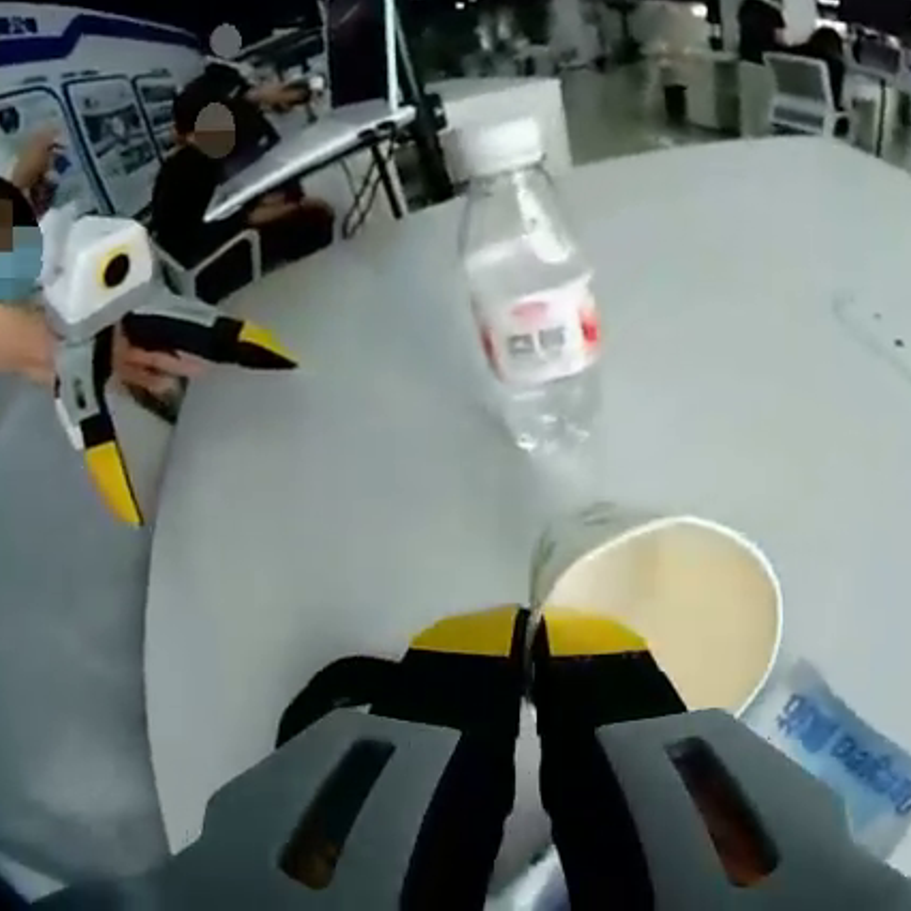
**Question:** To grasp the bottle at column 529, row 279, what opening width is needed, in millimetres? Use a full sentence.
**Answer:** The true width of the bottle at column 529, row 279 is 50 mm.

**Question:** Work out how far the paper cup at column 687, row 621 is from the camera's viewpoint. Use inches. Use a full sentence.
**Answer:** Relative to the camera, the paper cup at column 687, row 621 sits at a depth of 4.2 in.

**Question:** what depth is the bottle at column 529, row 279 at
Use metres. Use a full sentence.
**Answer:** Along the camera's viewing axis, the bottle at column 529, row 279 is 0.171 m out.

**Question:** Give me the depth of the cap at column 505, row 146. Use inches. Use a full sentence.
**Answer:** From the viewpoint of this photo, the cap at column 505, row 146 is 5.6 in away.

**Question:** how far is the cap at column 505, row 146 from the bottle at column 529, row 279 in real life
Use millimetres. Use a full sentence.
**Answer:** The estimated distance from the cap at column 505, row 146 to the bottle at column 529, row 279 is 52 mm.

